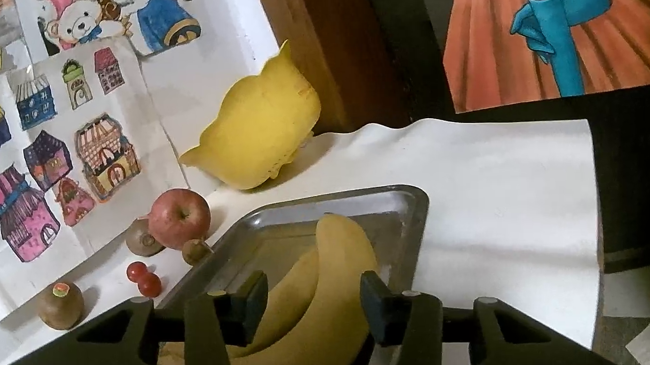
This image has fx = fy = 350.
The yellow bowl is at a depth of 388 millimetres.
From the viewpoint of this photo, the apple located at x=180, y=213 is 368 millimetres away.
Between the apple located at x=180, y=213 and the yellow bowl located at x=269, y=111, the distance is 150 millimetres.
